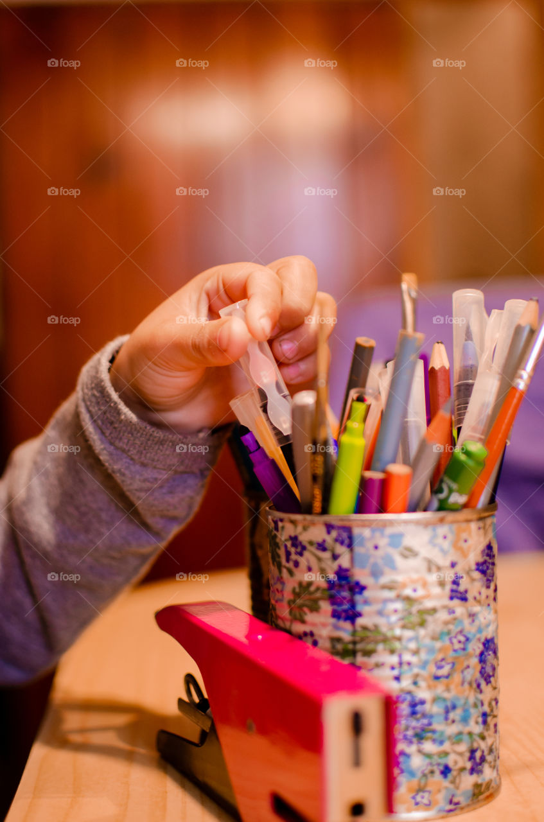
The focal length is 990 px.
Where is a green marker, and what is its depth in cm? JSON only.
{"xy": [349, 463], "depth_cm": 34.1}
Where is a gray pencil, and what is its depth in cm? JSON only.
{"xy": [397, 399], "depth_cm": 34.0}
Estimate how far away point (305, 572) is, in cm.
35.6
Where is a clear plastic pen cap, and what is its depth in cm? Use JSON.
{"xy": [467, 346], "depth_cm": 38.1}
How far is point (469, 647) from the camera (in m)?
0.350
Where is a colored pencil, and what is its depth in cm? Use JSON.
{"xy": [358, 368], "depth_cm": 36.1}
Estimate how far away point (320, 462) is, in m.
0.348
